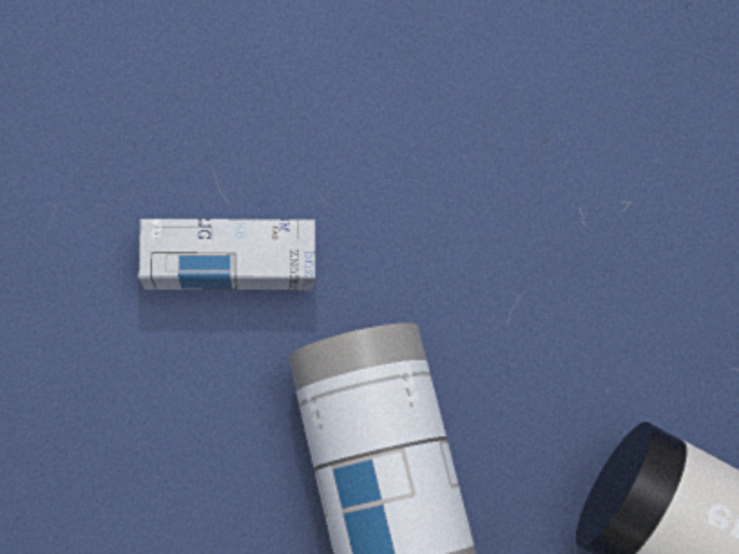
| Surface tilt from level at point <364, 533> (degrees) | 35 degrees |
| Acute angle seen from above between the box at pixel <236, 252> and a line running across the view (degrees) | 1 degree |
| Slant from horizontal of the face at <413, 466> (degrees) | 18 degrees |
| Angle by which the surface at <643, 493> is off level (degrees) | 5 degrees |
